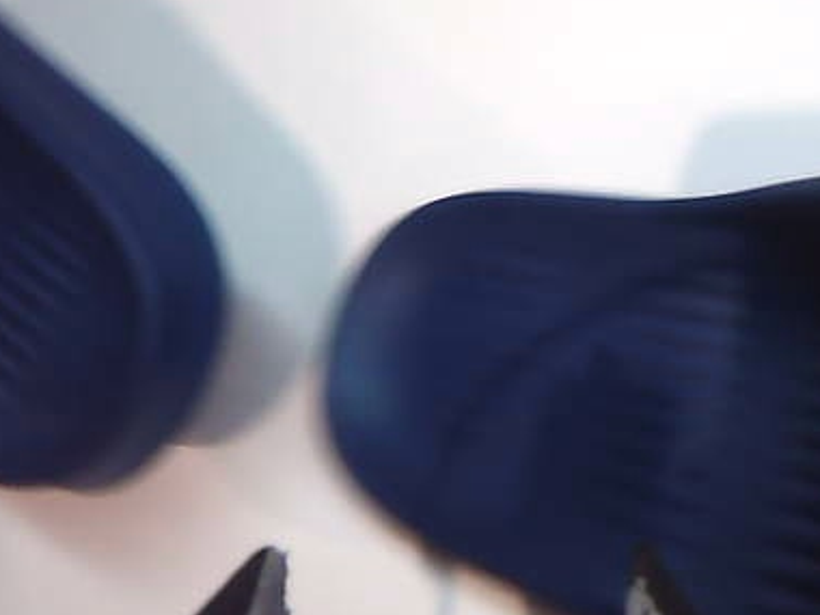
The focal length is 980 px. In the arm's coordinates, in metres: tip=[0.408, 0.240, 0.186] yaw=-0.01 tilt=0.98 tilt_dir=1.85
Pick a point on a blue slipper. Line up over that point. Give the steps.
Blue slipper: at (93, 335)
Going straight down, the gripper lands at: (739, 572)
Gap right in the image ≈ -0.178 m
Gap up in the image ≈ 0.058 m
Image right, in the arm's axes = (cos(yaw), sin(yaw)) = (cos(-0.01), sin(-0.01)) = (1.000, -0.010)
Image up, in the arm's axes = (-sin(yaw), cos(yaw)) = (0.010, 1.000)
Move = gap right · image right + gap up · image up = -0.178 · (1.000, -0.010) + 0.058 · (0.010, 1.000) = (-0.177, 0.060) m
New position = tip + move = (0.408, 0.240) + (-0.177, 0.060) = (0.231, 0.300) m
Length of the move = √((-0.177)² + 0.060²) = 0.187 m
Lined up before moving (within 0.02 m)? 0.187 ≥ 0.02, so no
